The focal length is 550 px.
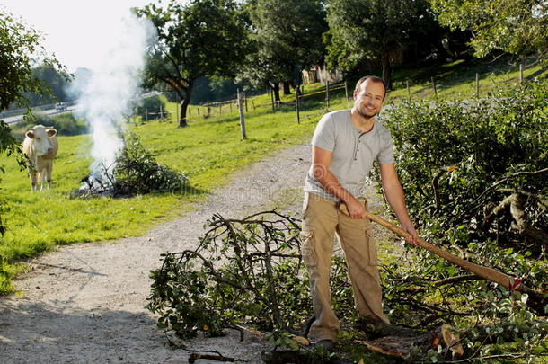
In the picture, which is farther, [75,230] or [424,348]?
[75,230]

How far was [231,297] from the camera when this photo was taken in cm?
508

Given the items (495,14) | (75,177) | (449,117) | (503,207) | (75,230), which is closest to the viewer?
(503,207)

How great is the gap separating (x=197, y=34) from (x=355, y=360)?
35.9 meters

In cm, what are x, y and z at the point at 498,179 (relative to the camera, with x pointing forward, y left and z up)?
(660, -271, 3)

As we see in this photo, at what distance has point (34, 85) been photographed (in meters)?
6.27

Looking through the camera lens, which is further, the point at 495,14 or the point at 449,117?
the point at 495,14

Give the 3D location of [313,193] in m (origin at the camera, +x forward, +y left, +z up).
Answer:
(4.51, -0.32, -0.10)

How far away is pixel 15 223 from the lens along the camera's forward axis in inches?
430

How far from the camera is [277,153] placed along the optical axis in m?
16.6

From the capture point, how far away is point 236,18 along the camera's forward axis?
155 ft

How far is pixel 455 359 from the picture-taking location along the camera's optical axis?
383 centimetres

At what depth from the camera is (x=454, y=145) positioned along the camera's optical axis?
7297 millimetres

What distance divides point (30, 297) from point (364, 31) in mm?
28762

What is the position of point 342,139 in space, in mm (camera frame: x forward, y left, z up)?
(4363, -549, 337)

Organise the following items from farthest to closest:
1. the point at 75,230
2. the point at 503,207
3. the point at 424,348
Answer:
the point at 75,230
the point at 503,207
the point at 424,348

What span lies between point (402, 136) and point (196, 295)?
14.2 ft

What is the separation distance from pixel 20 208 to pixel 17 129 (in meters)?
13.1

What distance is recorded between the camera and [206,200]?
12.2 metres

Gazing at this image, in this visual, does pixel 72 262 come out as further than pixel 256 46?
No

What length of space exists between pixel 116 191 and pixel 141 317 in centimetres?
884

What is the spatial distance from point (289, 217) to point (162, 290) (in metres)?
1.61

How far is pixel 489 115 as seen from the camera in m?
7.17
